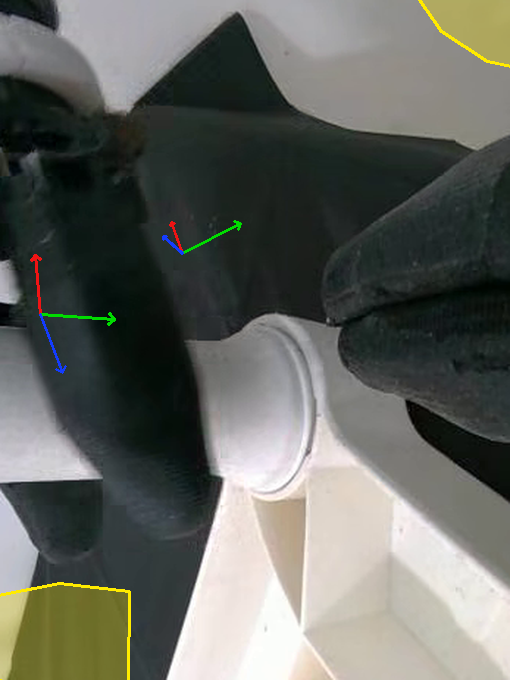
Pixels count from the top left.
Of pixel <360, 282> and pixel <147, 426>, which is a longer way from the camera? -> pixel <147, 426>
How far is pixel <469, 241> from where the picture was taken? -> approx. 2.4 in
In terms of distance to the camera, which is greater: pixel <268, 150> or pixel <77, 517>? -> pixel <268, 150>
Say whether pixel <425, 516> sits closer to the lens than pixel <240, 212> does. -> yep
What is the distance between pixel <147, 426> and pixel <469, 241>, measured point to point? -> approx. 2.7 in
